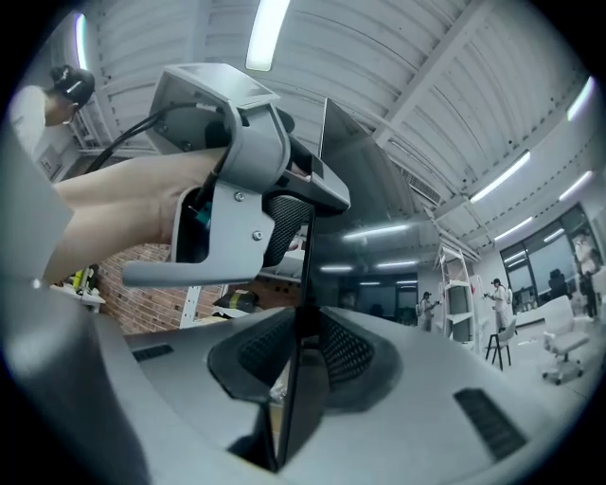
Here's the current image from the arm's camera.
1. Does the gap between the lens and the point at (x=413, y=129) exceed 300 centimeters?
No.
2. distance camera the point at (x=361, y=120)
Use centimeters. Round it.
119
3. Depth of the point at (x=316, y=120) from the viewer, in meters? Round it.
1.29
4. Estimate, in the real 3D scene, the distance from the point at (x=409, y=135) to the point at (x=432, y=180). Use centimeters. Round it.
87
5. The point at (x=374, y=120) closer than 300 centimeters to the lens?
Yes.
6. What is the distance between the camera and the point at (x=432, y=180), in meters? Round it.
1.63
